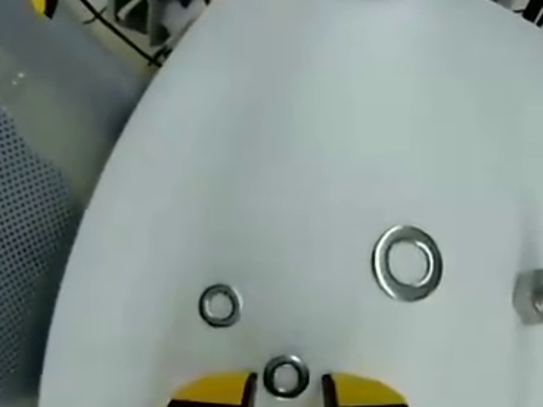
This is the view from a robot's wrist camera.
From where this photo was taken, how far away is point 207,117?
16.8 cm
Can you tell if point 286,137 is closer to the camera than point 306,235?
nope
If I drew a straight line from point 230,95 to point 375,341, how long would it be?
15.0 cm
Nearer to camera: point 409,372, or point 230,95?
point 409,372
